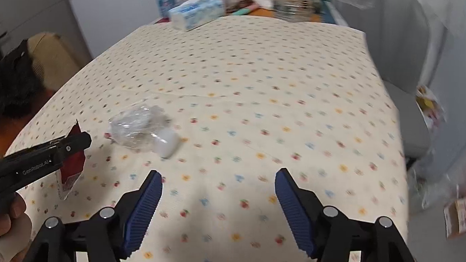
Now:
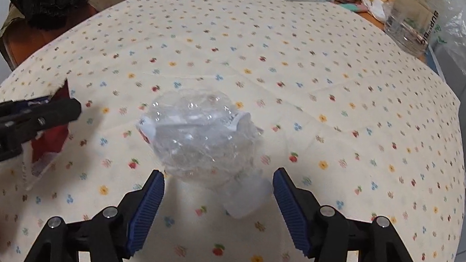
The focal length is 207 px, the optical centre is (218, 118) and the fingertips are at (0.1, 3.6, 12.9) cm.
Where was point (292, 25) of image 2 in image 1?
[190, 48]
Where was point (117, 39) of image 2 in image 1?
[78, 102]
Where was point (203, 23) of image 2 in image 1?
[130, 72]
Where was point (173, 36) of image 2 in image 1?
[113, 87]
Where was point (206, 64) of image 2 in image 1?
[136, 95]
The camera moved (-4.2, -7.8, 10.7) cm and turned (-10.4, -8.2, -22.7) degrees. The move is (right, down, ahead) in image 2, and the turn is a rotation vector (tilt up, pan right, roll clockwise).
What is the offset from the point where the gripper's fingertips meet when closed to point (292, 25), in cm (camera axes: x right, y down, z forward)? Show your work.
Same point in image 1: (190, 48)
Lens distortion: too large to triangulate
Estimated depth ≈ 28.3 cm
Right of the camera ≈ 11.6 cm
Down from the camera ≈ -14.4 cm
Offset = (right, down, depth) - fingertips = (11.6, -14.4, 28.3) - (0.1, 3.6, 12.9) = (11.5, -18.0, 15.4) cm
Would the fingertips close on that exact spot? no
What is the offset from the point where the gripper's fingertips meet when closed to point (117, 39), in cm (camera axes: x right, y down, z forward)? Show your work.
Same point in image 1: (78, 102)
Lens distortion: too large to triangulate
Estimated depth ≈ 25.8 cm
Right of the camera ≈ -14.6 cm
Down from the camera ≈ -11.4 cm
Offset = (right, down, depth) - fingertips = (-14.6, -11.4, 25.8) - (0.1, 3.6, 12.9) = (-14.7, -15.0, 12.9) cm
Would the fingertips close on that exact spot? no
